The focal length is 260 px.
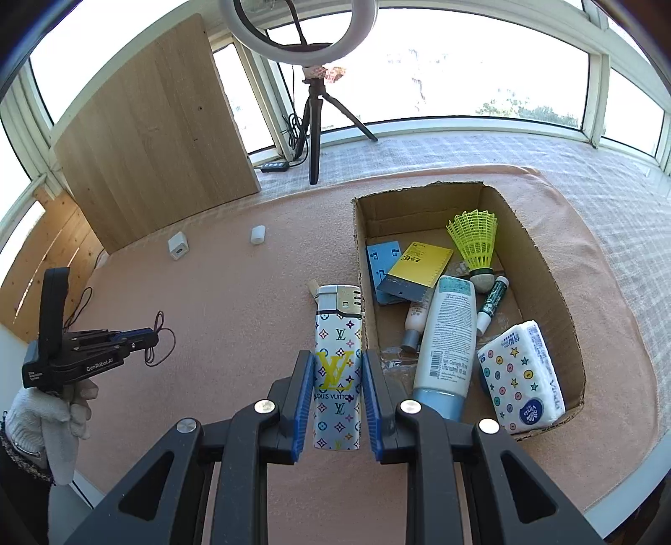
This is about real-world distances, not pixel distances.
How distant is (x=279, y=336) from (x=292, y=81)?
505mm

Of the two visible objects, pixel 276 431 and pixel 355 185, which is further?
pixel 355 185

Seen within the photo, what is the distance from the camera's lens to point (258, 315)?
300mm

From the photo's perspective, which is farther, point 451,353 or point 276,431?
point 451,353

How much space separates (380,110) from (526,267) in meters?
0.483

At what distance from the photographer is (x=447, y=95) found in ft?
1.425

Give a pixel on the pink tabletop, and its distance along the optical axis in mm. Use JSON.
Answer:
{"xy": [235, 294], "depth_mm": 327}

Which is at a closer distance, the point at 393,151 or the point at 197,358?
the point at 197,358

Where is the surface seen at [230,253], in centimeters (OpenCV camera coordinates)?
(-16.6, -5.8, 37.7)

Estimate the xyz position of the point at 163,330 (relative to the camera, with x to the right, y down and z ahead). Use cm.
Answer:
(-26.1, 6.0, 32.5)

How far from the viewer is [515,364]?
142 mm

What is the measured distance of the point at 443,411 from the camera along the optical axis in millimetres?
167

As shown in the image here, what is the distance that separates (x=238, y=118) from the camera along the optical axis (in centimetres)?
47.1

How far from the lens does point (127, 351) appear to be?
19.3 cm

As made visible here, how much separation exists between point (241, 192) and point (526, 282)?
49.4cm

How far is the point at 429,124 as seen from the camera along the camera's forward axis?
47.7 centimetres

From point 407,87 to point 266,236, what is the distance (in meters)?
0.462

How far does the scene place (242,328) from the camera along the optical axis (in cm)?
29.4
